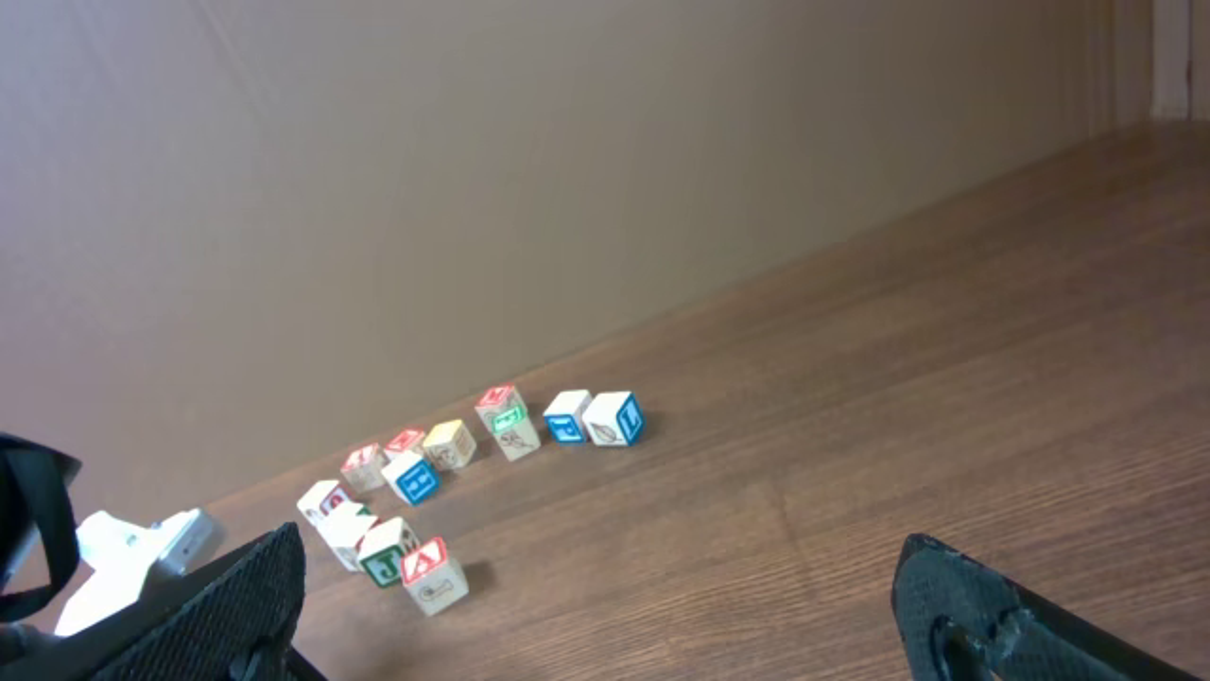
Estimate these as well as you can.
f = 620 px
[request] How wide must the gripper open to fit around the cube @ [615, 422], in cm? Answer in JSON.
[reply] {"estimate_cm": 4.5}
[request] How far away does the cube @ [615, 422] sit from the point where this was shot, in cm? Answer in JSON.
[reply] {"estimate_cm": 44.1}
